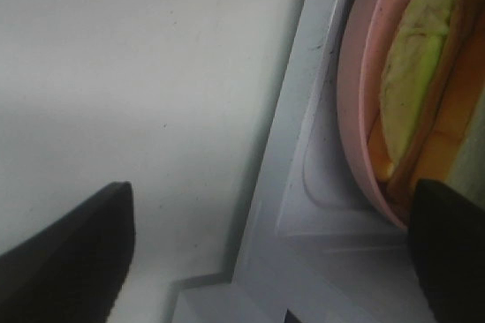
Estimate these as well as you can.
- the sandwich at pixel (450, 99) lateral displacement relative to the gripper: right 105 mm
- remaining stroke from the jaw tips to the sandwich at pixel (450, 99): 134 mm
